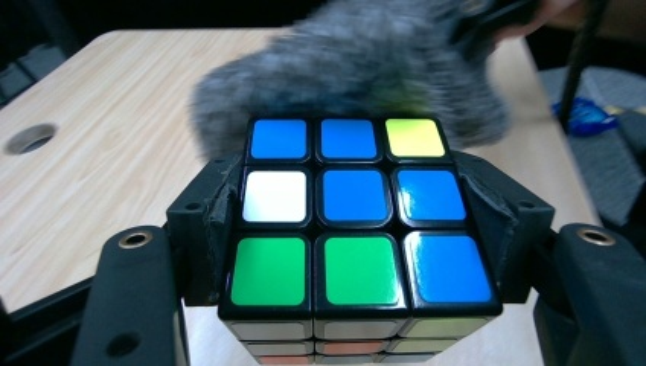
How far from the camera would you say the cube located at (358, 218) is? 0.082 m
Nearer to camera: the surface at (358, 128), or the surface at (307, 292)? the surface at (307, 292)
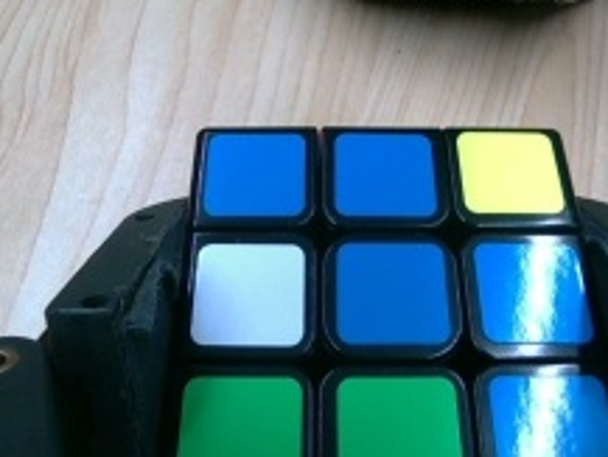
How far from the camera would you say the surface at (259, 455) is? 0.075 m
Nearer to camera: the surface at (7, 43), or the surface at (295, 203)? the surface at (295, 203)
